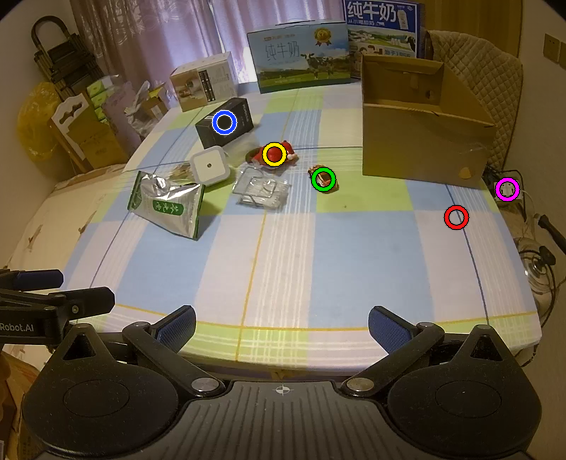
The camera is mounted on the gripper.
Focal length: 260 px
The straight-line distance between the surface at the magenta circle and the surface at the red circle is 0.624 meters.
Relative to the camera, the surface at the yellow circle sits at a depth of 0.435 meters.
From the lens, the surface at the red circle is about 0.335 meters away.
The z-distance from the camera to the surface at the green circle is 0.399 meters.
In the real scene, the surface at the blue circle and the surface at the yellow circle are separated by 0.151 meters, point to point.
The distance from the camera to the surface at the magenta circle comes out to 0.653 meters.
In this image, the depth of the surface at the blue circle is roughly 0.491 meters.
